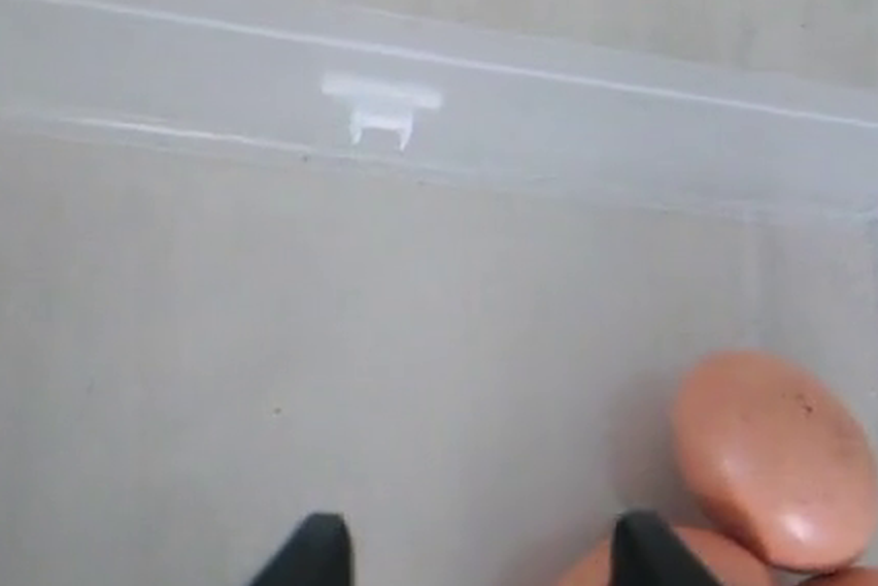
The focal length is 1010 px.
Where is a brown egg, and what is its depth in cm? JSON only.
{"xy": [778, 463], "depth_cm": 23.9}
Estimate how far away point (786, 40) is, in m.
0.333
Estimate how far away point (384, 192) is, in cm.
27.3
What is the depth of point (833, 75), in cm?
33.7
